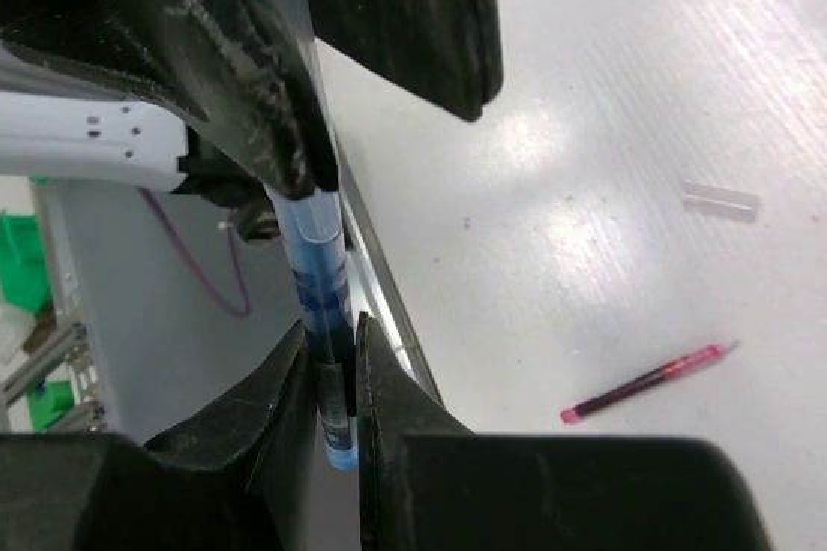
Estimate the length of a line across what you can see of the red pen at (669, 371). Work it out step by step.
Physical size: about 12.3 cm
Edge pixels: (561, 419), (738, 342)
Size in the image = sqrt((738 - 561)^2 + (419 - 342)^2) = 193 px
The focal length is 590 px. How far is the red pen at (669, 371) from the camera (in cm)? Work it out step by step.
Depth = focal length * physical size / size in the image = 590 * 12.3 / 193 = 37.6 cm
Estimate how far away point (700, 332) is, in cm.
36.8
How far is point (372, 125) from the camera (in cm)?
53.6
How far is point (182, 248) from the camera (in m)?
0.71
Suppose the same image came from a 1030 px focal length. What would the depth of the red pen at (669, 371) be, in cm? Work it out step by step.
Depth = focal length * physical size / size in the image = 1030 * 12.3 / 193 = 65.6 cm
